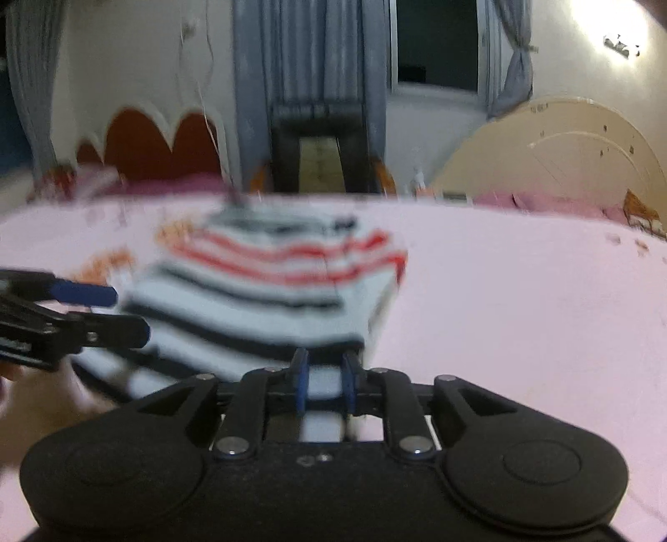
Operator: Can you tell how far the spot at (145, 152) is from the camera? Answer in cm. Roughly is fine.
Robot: About 156 cm.
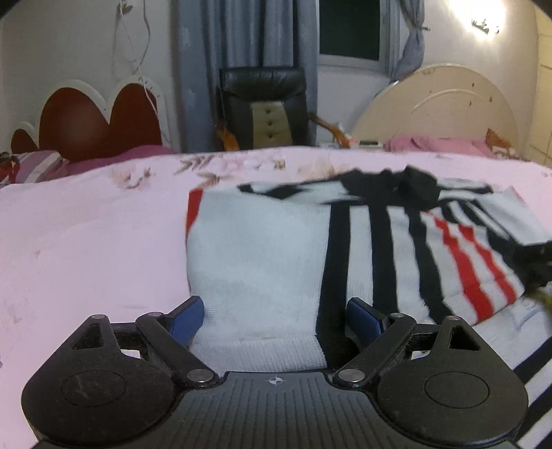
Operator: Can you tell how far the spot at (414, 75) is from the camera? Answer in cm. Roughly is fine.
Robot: About 121 cm.
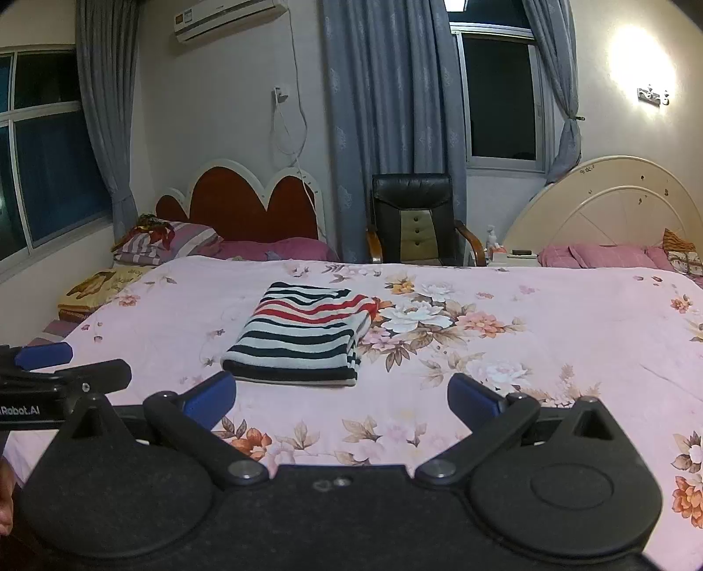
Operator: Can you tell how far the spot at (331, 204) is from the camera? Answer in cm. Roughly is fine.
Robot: About 192 cm.
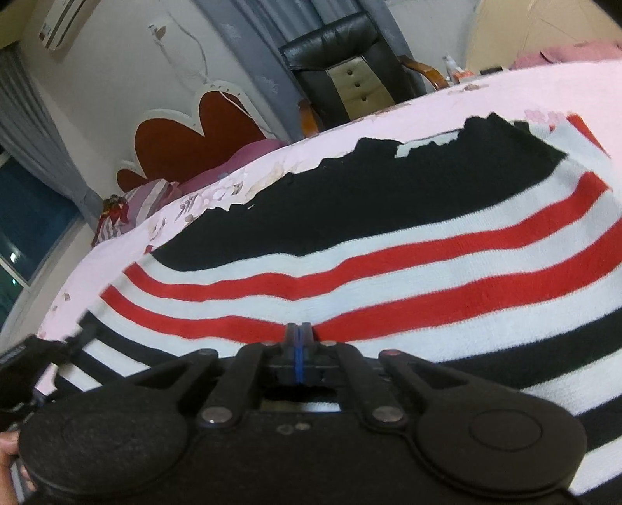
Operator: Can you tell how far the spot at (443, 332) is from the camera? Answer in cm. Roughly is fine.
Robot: About 11 cm.
